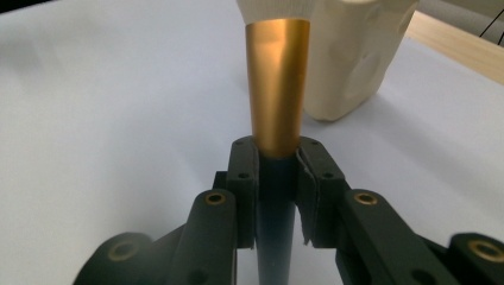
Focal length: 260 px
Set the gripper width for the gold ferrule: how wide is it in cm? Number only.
1.7
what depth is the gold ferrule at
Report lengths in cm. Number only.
7.6
